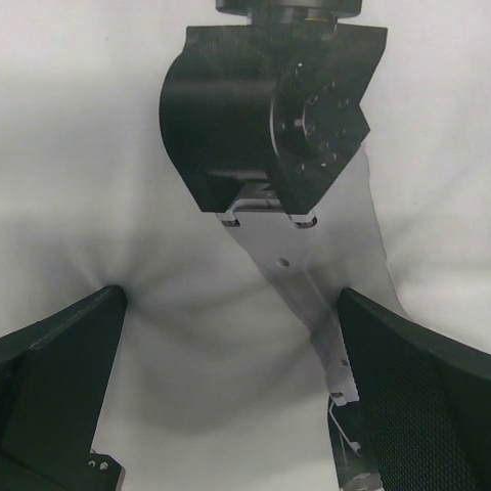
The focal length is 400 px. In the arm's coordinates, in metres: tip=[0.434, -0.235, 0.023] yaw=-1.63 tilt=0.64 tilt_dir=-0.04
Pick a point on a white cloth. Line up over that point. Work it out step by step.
White cloth: at (49, 193)
Spot straight below the gripper: (227, 296)
Offset right in the picture ~ -0.064 m
Offset up in the picture ~ 0.038 m
Picture right, in the arm's axes = (cos(yaw), sin(yaw)) = (cos(-1.63), sin(-1.63)) = (-0.059, -0.998)
Picture up, in the arm's axes = (-sin(yaw), cos(yaw)) = (0.998, -0.059)
Move = offset right * picture right + offset up * picture up = -0.064 * (-0.059, -0.998) + 0.038 * (0.998, -0.059) = (0.042, 0.062) m
Goal = tip + move = (0.434, -0.235) + (0.042, 0.062) = (0.476, -0.173) m
Length of the move = sqrt(0.042**2 + 0.062**2) = 0.075 m
Lined up before moving (within 0.02 m)? 0.075 >= 0.02, so no
